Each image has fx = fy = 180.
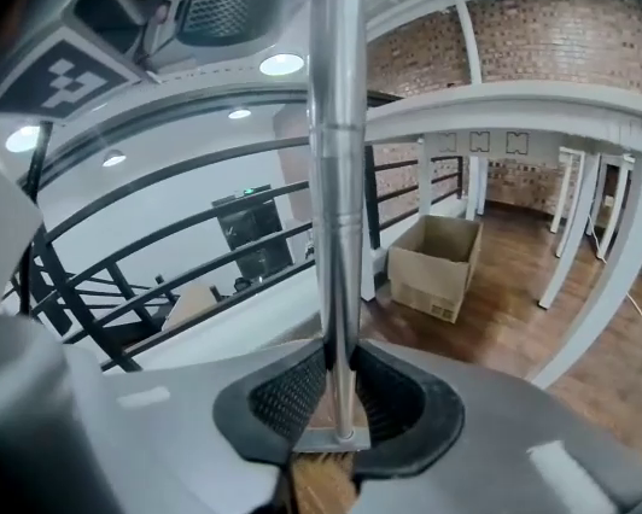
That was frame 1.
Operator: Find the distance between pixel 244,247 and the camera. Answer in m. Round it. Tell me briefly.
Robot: Pixel 244,247 lies at roughly 0.65 m from the camera.
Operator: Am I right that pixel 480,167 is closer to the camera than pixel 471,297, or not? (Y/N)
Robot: N
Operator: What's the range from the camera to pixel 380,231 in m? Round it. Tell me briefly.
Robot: The distance from the camera to pixel 380,231 is 1.06 m.
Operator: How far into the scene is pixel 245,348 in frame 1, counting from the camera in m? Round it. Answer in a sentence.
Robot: Looking through the camera, pixel 245,348 in frame 1 is about 0.70 m away.
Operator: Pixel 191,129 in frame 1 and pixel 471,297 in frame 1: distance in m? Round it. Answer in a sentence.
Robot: The distance from pixel 191,129 in frame 1 to pixel 471,297 in frame 1 is 6.04 m.
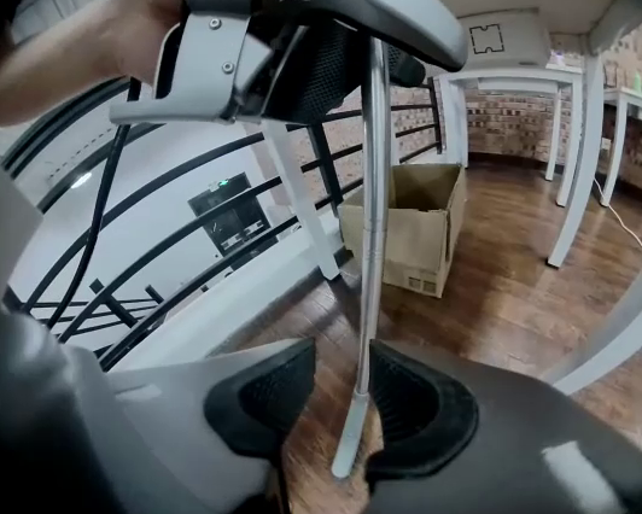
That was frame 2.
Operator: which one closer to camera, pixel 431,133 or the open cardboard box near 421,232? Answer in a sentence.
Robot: Of the open cardboard box near 421,232 and pixel 431,133, the one nearer the lens is the open cardboard box near 421,232.
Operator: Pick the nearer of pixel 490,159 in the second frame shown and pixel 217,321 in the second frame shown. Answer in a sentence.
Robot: Of pixel 490,159 in the second frame shown and pixel 217,321 in the second frame shown, the camera is closer to pixel 217,321 in the second frame shown.
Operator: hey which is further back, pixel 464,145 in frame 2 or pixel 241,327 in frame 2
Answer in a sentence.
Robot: Comparing pixel 241,327 in frame 2 and pixel 464,145 in frame 2, the more distant object is pixel 464,145 in frame 2.
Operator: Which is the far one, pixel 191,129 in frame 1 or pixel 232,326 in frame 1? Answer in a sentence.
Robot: Of pixel 191,129 in frame 1 and pixel 232,326 in frame 1, the more remote from the camera is pixel 191,129 in frame 1.
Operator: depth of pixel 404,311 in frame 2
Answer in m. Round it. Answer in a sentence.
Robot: In camera coordinates, pixel 404,311 in frame 2 has a depth of 0.48 m.
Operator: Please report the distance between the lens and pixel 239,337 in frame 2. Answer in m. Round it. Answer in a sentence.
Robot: The camera is separated from pixel 239,337 in frame 2 by 0.63 m.
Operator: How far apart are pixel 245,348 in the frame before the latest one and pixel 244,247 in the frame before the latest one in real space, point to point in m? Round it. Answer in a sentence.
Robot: The segment joining pixel 245,348 in the frame before the latest one and pixel 244,247 in the frame before the latest one has a length of 0.42 m.
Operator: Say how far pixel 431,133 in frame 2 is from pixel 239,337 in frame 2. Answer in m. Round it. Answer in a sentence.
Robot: A string stretched from pixel 431,133 in frame 2 to pixel 239,337 in frame 2 would measure 2.03 m.
